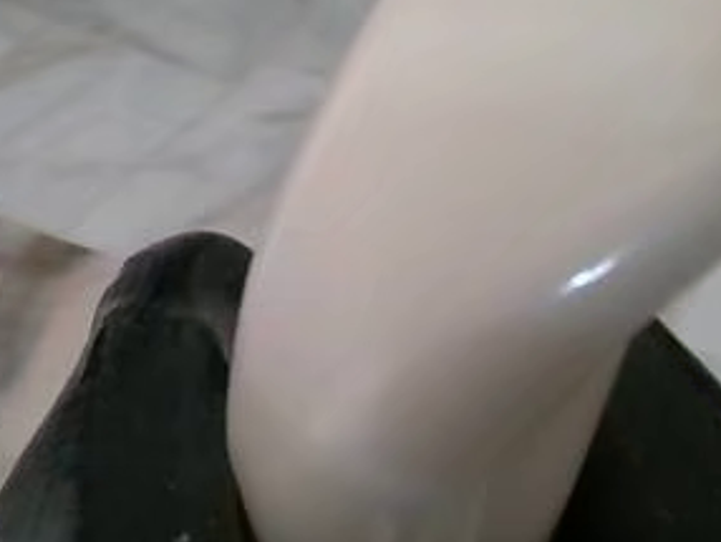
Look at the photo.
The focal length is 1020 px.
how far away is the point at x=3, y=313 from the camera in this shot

The camera is 104.2 cm from the point at x=3, y=313.

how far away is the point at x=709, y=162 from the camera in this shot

The camera is 7.3 cm from the point at x=709, y=162.

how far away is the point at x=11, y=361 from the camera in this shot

The camera is 99.6 cm from the point at x=11, y=361.

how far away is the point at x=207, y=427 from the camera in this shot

The camera is 6.4 cm from the point at x=207, y=427.

